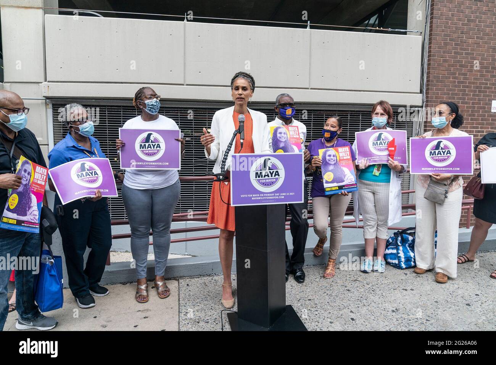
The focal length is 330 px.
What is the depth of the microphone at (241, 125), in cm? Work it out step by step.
Edge pixels: (241, 114), (241, 140)
Physical size across the line of sight ≈ 24.1 cm
Apparent size = 140 - 114 = 26 px
Distance from the camera = focal length × physical size / apparent size = 330 × 24.1 / 26 = 305.9 cm
